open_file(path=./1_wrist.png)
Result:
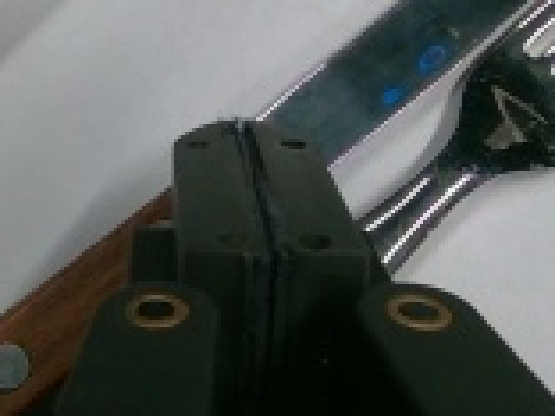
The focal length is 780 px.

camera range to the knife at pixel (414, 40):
14 centimetres
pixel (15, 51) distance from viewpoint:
13 centimetres
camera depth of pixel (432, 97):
14 centimetres
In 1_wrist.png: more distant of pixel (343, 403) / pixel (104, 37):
pixel (104, 37)
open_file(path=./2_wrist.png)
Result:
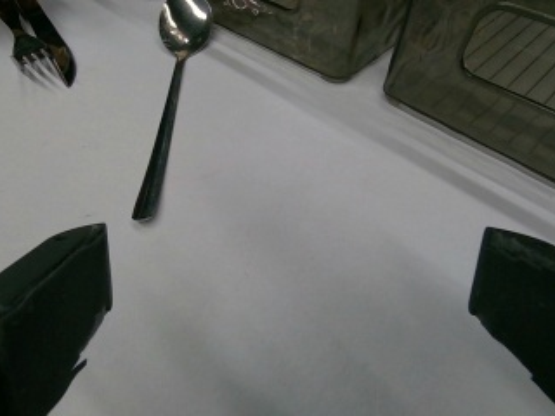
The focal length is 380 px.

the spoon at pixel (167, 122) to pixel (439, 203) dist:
14 centimetres
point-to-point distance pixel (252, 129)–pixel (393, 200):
8 centimetres
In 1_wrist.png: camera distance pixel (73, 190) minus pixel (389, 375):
5 centimetres
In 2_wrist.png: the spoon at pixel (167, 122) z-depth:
20 centimetres
